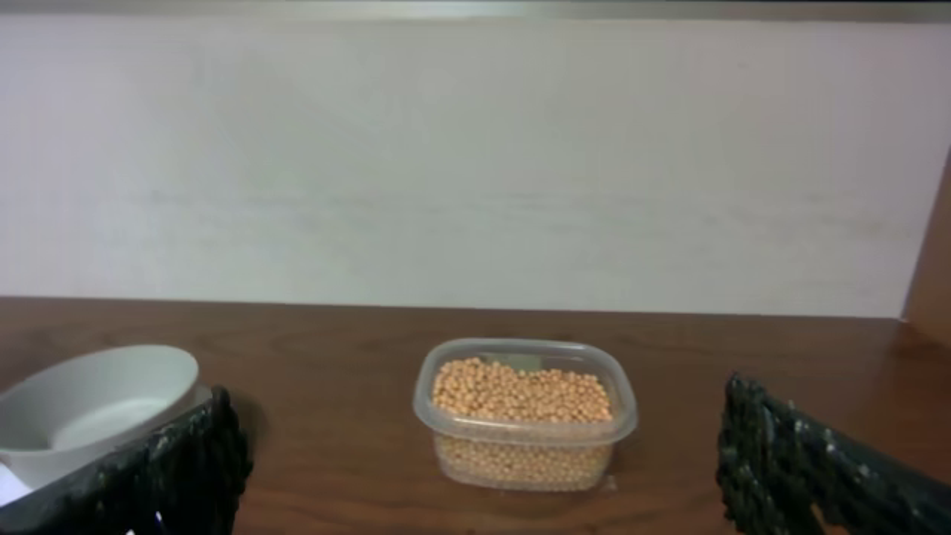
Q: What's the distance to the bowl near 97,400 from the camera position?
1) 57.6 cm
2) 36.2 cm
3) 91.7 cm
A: 2) 36.2 cm
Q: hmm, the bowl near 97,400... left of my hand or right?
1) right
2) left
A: 2) left
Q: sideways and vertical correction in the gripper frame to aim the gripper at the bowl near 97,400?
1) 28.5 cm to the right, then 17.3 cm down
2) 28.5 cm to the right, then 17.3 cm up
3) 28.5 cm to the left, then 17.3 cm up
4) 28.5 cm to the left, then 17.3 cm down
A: 4) 28.5 cm to the left, then 17.3 cm down
